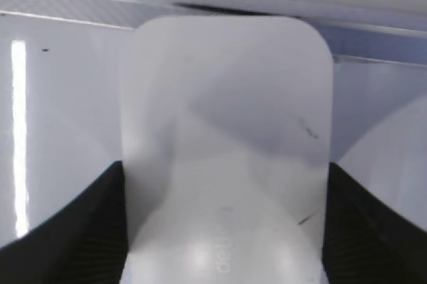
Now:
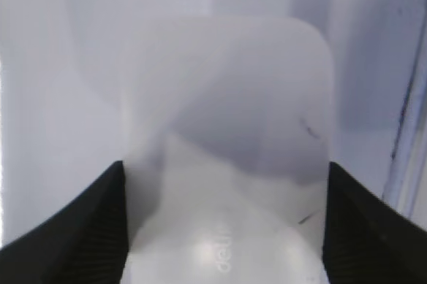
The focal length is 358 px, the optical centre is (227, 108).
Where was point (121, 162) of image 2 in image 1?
on the gripper
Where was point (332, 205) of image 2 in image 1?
on the gripper
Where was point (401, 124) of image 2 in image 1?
out of view
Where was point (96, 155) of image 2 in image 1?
out of view
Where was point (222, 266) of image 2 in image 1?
moved
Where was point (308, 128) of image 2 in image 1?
moved
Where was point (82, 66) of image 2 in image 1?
hidden
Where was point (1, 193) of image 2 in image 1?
out of view
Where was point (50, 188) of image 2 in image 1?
out of view
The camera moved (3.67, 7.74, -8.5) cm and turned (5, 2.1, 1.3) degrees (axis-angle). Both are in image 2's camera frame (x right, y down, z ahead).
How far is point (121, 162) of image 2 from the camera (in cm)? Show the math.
Match in image 1: it moves with the camera, so can't triangulate
Depth ≈ 11.3 cm
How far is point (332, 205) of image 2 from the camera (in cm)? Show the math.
Match in image 1: it moves with the camera, so can't triangulate
Depth ≈ 10.1 cm
